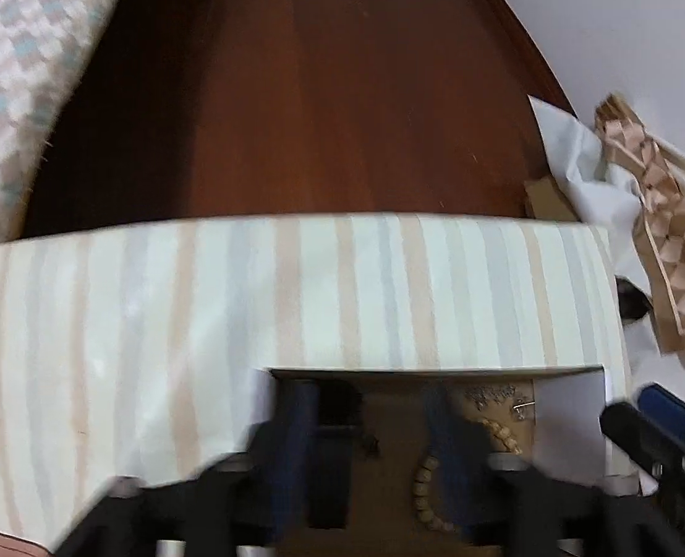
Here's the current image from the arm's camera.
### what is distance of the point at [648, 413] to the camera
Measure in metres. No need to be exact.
about 0.13 metres

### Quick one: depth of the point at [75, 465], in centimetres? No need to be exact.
about 17 centimetres

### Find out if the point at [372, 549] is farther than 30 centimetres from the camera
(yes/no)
no

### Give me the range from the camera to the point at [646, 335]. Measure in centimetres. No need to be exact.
about 53 centimetres

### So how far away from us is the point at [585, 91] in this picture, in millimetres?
about 785 millimetres

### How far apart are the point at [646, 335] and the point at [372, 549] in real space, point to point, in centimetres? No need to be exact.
about 65 centimetres

